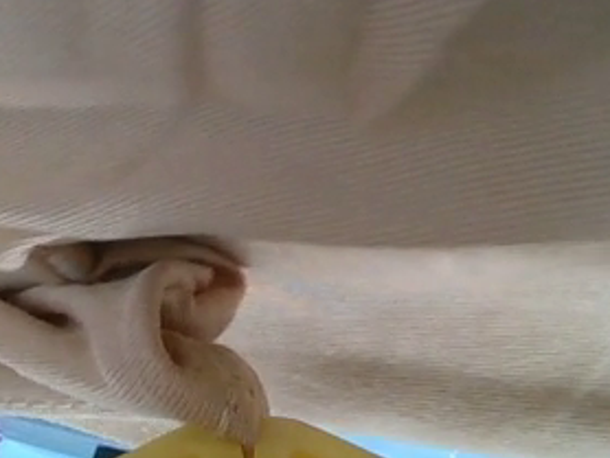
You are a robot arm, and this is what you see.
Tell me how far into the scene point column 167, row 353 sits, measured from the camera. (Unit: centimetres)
Depth: 8.7 centimetres.
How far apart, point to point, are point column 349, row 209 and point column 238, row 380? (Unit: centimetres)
That's roughly 2.5 centimetres.
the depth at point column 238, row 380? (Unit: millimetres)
About 88 millimetres.
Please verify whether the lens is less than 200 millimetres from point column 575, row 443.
yes
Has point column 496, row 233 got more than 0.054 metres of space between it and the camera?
yes
